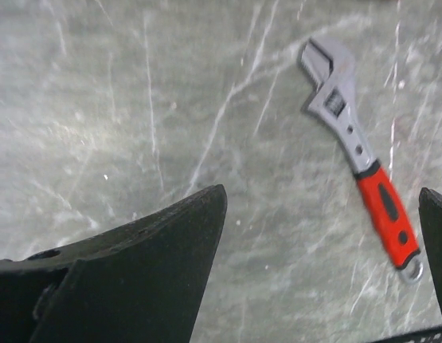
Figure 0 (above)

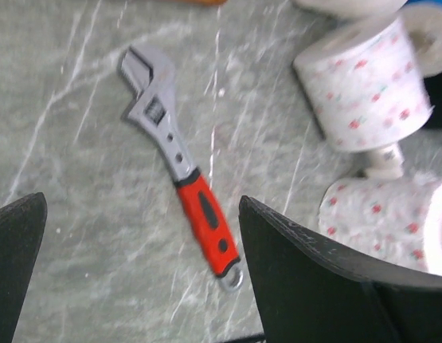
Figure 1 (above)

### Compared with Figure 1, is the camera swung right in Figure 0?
no

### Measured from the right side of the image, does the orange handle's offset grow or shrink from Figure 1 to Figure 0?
shrink

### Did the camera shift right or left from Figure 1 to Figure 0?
left

